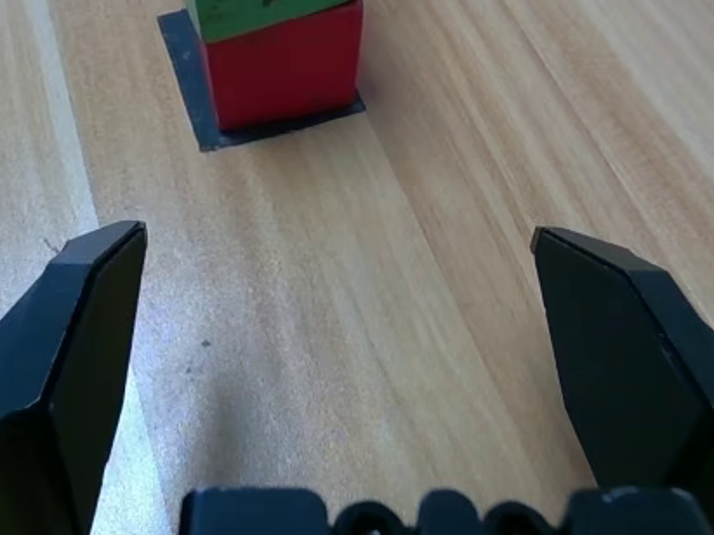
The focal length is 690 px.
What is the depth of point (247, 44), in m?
0.170
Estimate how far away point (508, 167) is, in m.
0.191
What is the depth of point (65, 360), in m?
0.087
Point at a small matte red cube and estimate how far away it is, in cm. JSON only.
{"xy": [287, 63], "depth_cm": 17.9}
